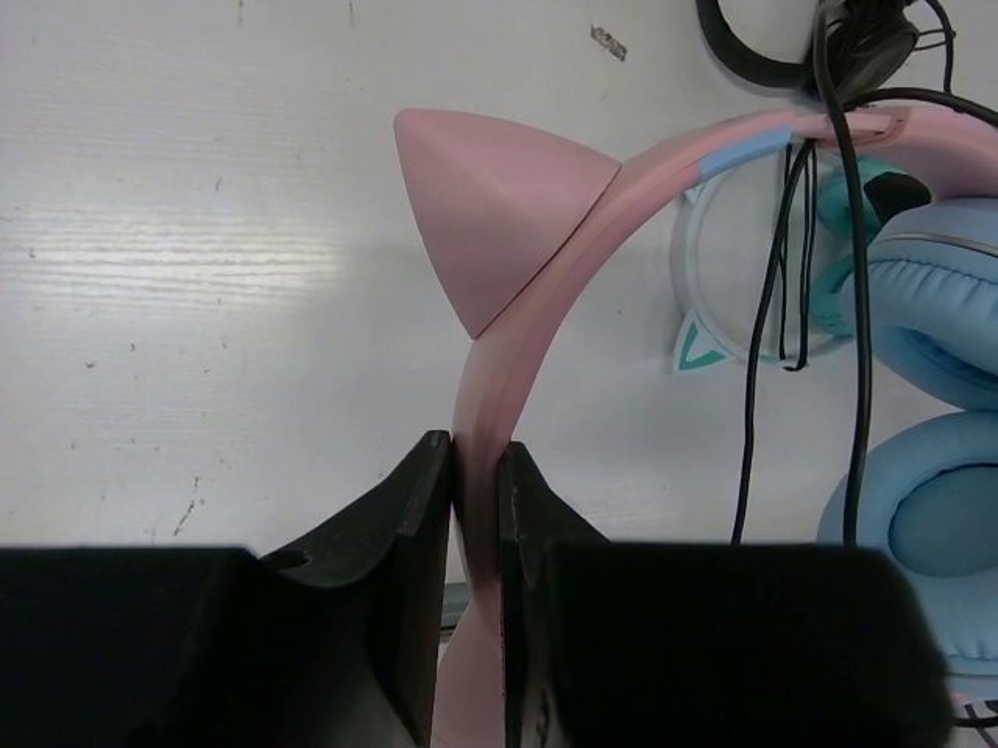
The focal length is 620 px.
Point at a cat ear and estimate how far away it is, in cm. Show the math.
Location: (501, 190)
Edges: (397, 116), (551, 255)
Size in pixels = √((551 - 397)² + (255 - 116)²) = 207 px
Physical size ≈ 4.2 cm
Depth = focal length × physical size / size in pixels = 620 × 4.2 / 207 = 12.6 cm
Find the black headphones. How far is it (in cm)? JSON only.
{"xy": [870, 39], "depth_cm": 41.2}
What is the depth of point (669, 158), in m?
0.128
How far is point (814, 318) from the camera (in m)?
0.469
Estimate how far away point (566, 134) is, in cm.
42.2
